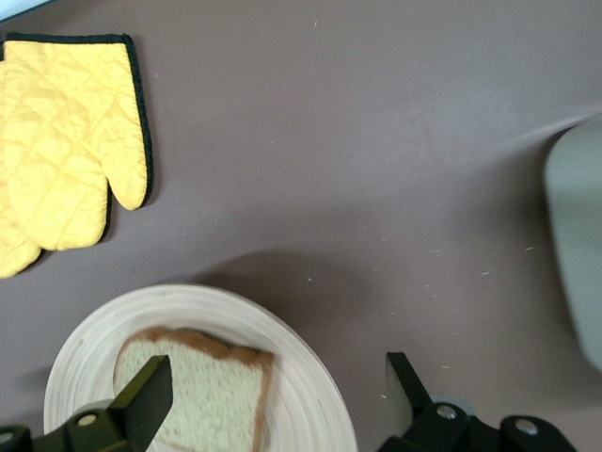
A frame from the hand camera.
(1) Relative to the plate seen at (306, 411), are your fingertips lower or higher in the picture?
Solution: In the picture, the fingertips appear higher than the plate seen at (306, 411).
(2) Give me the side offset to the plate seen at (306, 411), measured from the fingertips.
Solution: Estimate: 1.5 cm right.
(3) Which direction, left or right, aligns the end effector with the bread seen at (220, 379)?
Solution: Confirmed: left.
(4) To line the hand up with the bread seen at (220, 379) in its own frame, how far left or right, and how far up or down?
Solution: The gripper should go 6.0 cm left and 9.0 cm down.
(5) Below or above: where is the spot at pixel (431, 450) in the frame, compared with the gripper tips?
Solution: In the frame, the spot at pixel (431, 450) is below the gripper tips.
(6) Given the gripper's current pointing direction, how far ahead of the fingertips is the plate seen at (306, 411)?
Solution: 14.2 cm.
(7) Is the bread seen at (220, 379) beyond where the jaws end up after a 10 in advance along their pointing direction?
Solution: nope
